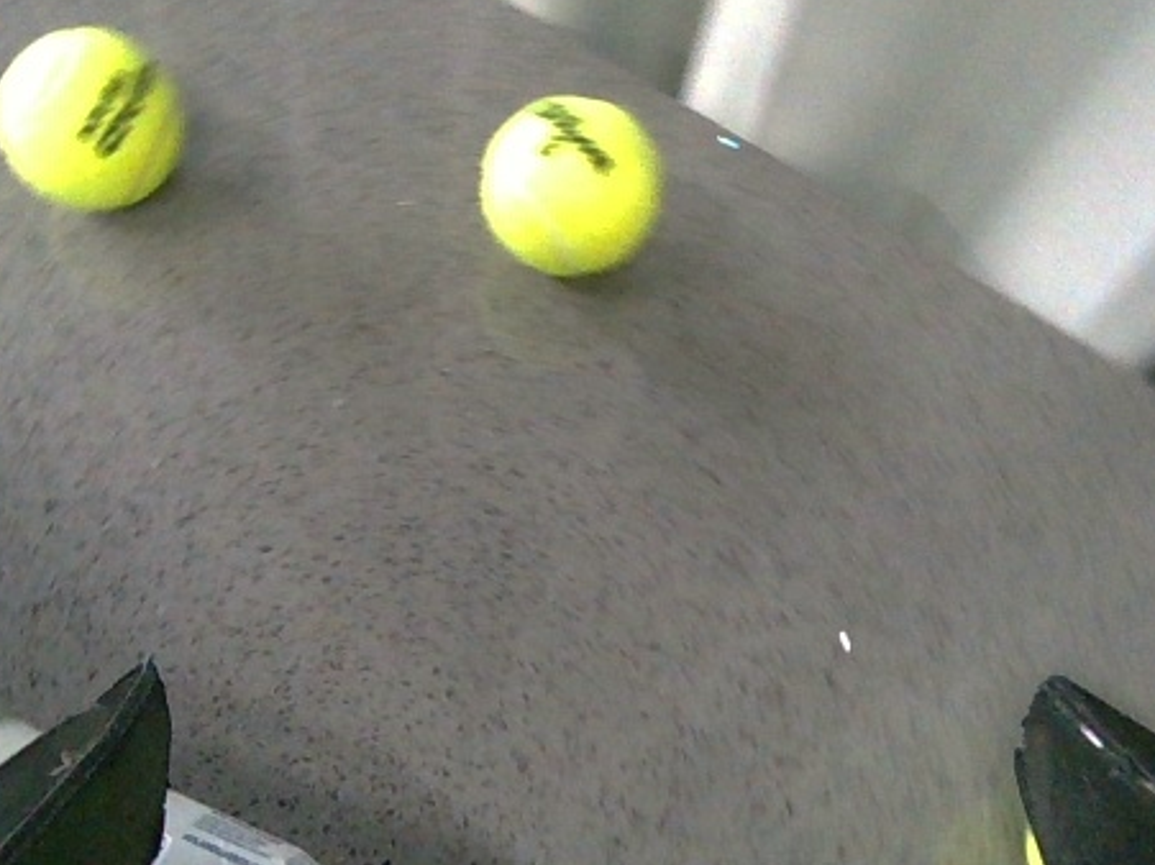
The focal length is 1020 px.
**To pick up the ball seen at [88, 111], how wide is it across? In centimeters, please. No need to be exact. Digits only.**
7

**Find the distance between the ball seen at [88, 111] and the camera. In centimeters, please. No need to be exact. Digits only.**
38

